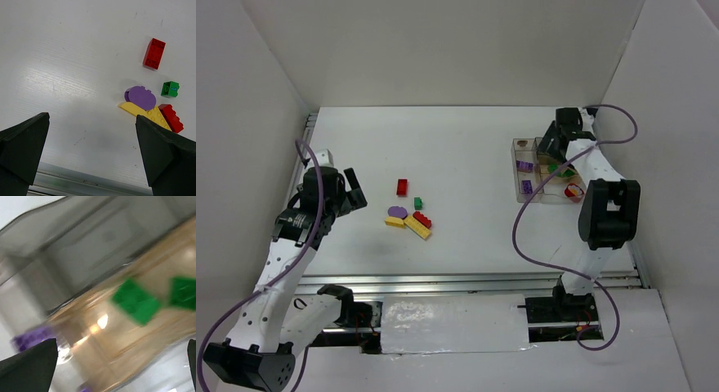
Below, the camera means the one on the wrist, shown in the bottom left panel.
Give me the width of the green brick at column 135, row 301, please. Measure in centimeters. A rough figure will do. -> 3 cm
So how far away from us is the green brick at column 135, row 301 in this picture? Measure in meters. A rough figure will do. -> 0.23 m
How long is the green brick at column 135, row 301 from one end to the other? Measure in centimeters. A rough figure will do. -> 5 cm
